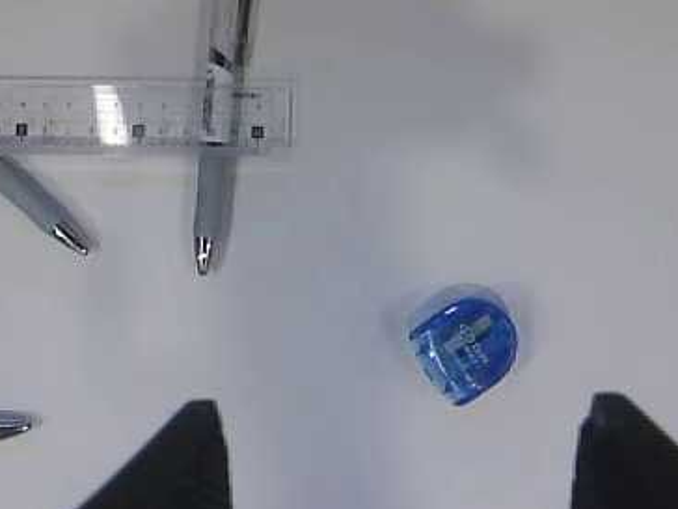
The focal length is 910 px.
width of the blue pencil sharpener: 4.0 centimeters
